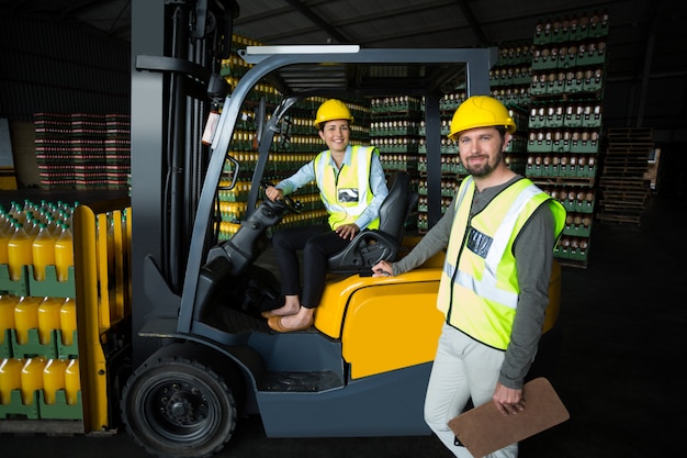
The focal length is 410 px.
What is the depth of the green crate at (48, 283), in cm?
283.4
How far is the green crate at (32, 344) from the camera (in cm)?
288.3
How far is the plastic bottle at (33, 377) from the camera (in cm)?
291.6
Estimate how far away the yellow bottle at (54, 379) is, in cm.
291.2
